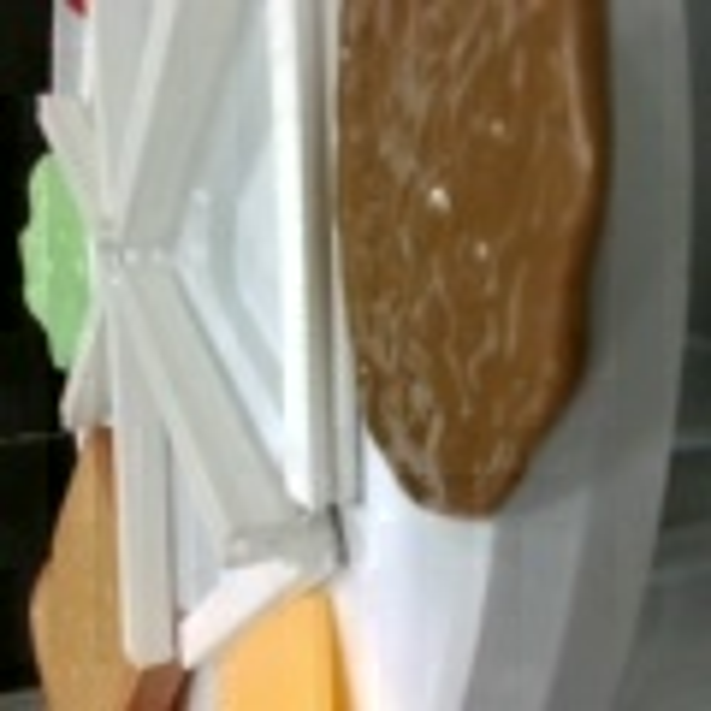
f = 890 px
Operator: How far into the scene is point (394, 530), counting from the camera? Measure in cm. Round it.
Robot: Looks like 12 centimeters.
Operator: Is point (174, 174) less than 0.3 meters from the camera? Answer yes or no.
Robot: yes
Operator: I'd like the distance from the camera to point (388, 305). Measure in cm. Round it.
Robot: Around 10 centimeters.
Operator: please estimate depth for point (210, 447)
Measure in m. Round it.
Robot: I'd estimate 0.14 meters.
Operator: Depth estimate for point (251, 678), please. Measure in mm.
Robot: Its depth is about 168 millimeters.
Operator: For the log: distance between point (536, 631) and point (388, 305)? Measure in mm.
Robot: Just about 40 millimeters.
